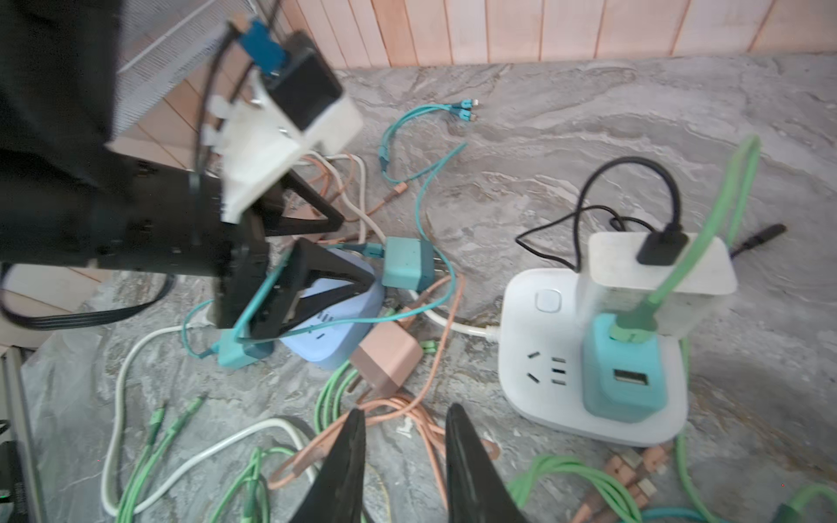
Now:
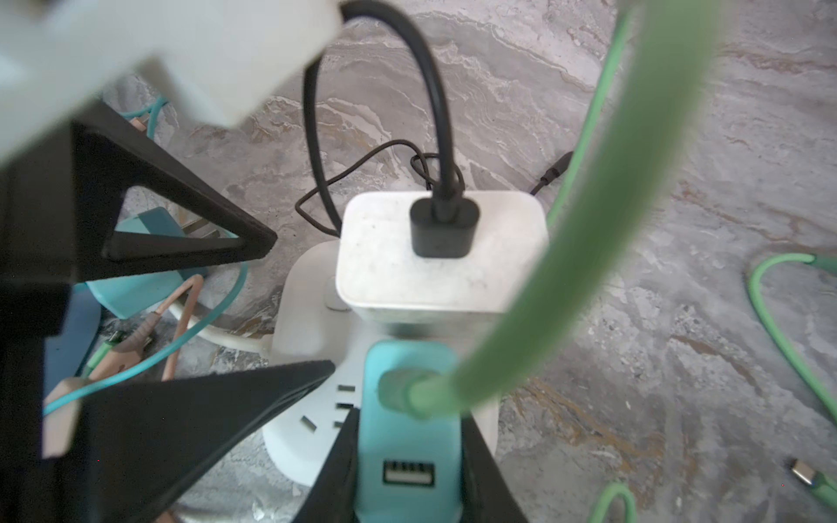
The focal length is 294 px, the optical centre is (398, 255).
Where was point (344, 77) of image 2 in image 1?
[548, 161]
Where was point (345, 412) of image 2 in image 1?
[573, 375]
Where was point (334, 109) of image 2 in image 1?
[540, 182]
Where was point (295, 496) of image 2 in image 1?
[516, 436]
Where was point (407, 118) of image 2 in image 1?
[603, 190]
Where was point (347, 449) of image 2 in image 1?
on the gripper
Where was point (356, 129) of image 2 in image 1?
[558, 196]
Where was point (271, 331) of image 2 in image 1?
[496, 323]
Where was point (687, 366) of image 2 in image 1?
out of view
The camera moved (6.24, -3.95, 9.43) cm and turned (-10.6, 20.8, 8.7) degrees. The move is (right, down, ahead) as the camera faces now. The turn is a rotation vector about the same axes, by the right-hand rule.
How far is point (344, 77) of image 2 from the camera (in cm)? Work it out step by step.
Match in image 1: (548, 161)
Lens distortion: small, but non-square pixels can throw off triangulation
Estimated depth ≈ 21.9 cm
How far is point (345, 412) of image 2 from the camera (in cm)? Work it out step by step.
Match in image 1: (573, 375)
Lens distortion: small, but non-square pixels can throw off triangulation
Estimated depth ≈ 11.8 cm
